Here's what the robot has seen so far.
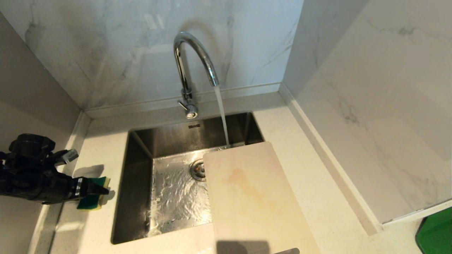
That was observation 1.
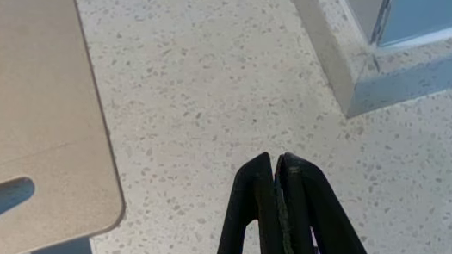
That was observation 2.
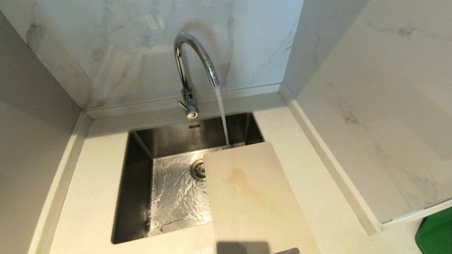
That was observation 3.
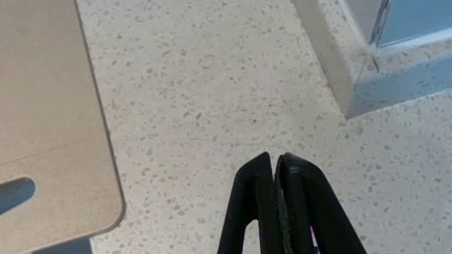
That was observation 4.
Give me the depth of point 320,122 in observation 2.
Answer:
The range from the camera to point 320,122 in observation 2 is 33.6 cm.
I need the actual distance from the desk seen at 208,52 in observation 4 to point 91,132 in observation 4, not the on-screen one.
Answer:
Measured in 3D, the distance from the desk seen at 208,52 in observation 4 to point 91,132 in observation 4 is 9.1 cm.
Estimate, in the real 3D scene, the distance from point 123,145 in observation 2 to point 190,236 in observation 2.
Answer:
Measured point to point, point 123,145 in observation 2 and point 190,236 in observation 2 are 7.1 cm apart.
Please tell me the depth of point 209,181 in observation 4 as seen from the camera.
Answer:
The camera is separated from point 209,181 in observation 4 by 32.5 cm.
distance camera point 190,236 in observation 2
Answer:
Point 190,236 in observation 2 sits 31.0 cm from the camera.
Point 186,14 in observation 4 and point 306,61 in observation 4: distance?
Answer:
The 3D distance between point 186,14 in observation 4 and point 306,61 in observation 4 comes to 8.7 cm.
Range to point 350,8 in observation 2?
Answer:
The camera's distance to point 350,8 in observation 2 comes out to 31.4 cm.
